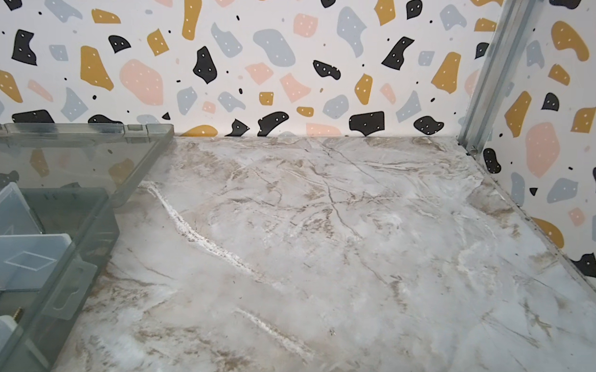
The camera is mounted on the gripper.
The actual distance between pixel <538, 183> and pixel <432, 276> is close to 25 cm.
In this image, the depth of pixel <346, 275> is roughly 27 cm.
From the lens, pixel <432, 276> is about 28 cm away.
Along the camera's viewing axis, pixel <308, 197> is 36 cm out.
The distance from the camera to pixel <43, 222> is 29 cm.
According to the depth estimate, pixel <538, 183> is 42 cm from the camera.
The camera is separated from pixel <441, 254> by 30 cm.
